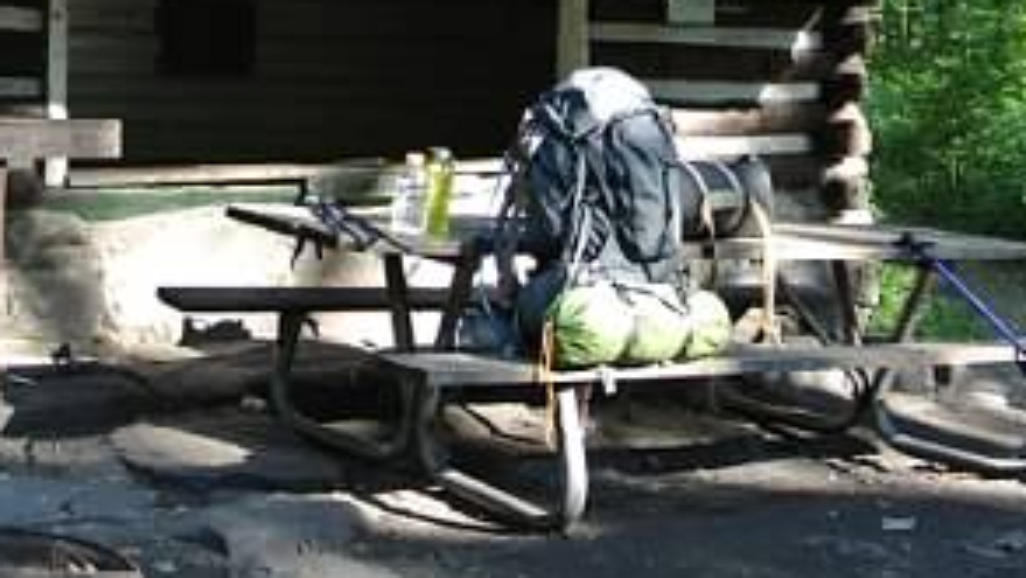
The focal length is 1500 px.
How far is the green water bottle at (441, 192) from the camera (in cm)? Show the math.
Edges: (443, 148), (434, 236)
True span ≈ 33.1 cm
Apparent span = sqrt((443 - 434)^2 + (236 - 148)^2) = 88 px
Distance from the camera = focal length * true span / apparent span = 1500 * 33.1 / 88 = 564.2 cm
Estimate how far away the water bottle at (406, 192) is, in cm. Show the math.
Edges: (413, 152), (405, 231)
True span ≈ 31.4 cm
Apparent span = sqrt((413 - 405)^2 + (231 - 152)^2) = 79 px
Distance from the camera = focal length * true span / apparent span = 1500 * 31.4 / 79 = 596.2 cm
